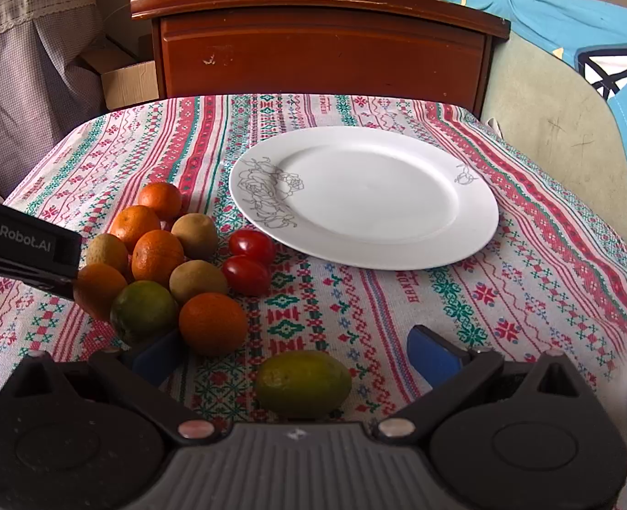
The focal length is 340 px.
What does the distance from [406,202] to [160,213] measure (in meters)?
0.175

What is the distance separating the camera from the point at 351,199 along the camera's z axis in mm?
244

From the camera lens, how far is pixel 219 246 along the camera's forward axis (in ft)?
0.677

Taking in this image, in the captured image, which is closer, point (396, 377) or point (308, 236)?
point (396, 377)

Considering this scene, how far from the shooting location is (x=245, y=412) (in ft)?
0.411

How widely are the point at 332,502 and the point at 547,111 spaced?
0.434m

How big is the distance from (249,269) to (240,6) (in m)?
0.334

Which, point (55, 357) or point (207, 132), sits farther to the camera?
point (207, 132)

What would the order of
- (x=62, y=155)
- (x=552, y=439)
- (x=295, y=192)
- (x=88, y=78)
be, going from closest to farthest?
(x=552, y=439)
(x=295, y=192)
(x=62, y=155)
(x=88, y=78)

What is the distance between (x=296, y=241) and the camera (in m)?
0.189

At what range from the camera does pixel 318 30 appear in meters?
0.346

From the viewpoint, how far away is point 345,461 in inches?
1.95

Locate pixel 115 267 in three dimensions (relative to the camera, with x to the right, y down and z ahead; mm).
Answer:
(-107, 7, 163)

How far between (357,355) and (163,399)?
0.101 meters

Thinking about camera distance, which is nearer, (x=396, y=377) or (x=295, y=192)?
(x=396, y=377)

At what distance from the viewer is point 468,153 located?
334 millimetres

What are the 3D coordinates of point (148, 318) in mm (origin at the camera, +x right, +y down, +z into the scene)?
(-72, 29, 136)

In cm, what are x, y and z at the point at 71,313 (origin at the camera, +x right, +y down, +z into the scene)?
(-13.6, 3.4, 15.4)

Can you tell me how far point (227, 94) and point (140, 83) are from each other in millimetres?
209

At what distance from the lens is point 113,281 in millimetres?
147

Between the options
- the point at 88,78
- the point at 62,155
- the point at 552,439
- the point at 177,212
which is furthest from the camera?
the point at 88,78

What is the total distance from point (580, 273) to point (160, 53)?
0.496 m

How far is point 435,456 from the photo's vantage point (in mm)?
48
